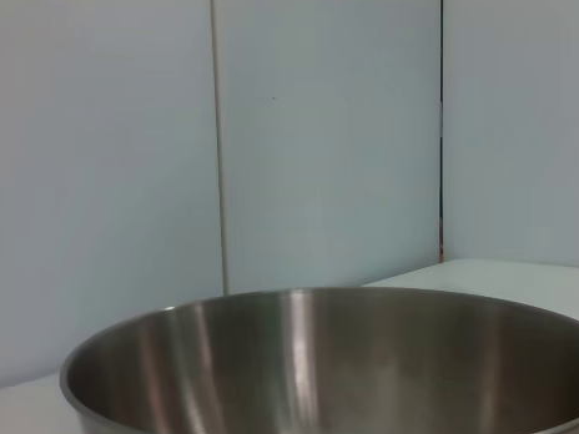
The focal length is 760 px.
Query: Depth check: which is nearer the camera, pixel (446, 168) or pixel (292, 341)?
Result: pixel (292, 341)
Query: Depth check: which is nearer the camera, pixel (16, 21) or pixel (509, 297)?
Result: pixel (16, 21)
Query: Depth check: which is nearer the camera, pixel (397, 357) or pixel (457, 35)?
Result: pixel (397, 357)
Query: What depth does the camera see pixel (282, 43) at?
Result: about 73.6 cm
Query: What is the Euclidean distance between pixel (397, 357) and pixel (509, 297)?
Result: about 38.3 cm
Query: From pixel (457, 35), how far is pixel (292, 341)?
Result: about 62.9 cm
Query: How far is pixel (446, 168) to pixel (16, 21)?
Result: about 57.8 cm
